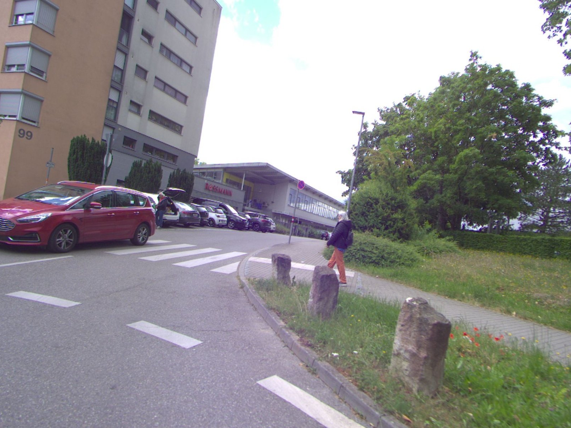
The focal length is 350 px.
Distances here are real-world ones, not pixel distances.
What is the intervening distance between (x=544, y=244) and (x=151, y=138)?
2916cm

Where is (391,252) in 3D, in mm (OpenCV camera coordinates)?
(3776, 1323, 12397)

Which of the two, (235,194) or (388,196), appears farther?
(235,194)

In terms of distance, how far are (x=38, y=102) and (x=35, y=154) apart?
9.86ft

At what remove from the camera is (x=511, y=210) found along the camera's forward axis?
24.7m

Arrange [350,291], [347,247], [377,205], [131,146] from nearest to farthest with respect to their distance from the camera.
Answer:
[350,291] → [347,247] → [377,205] → [131,146]

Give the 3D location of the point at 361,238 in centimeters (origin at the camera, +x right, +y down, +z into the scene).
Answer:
(288, 88, 1324)

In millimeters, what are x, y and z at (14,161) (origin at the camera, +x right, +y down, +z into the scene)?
(-15850, -2944, 21006)

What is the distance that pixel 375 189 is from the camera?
1674 cm

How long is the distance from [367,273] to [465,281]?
2721 mm

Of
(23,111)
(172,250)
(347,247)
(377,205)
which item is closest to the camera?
(347,247)

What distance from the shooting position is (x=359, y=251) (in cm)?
1233

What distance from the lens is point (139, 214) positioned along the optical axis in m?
10.7

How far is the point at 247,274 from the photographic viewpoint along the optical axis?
8.25 meters

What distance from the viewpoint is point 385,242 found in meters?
12.8

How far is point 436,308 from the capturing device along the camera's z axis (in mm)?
6974

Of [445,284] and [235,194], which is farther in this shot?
[235,194]

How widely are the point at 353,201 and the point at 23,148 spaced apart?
63.9ft

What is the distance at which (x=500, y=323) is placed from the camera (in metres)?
6.41

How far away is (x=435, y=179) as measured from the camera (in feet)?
75.8

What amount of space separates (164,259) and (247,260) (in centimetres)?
241

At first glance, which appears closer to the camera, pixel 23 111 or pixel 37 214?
pixel 37 214

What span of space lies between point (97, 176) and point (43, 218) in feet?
41.7
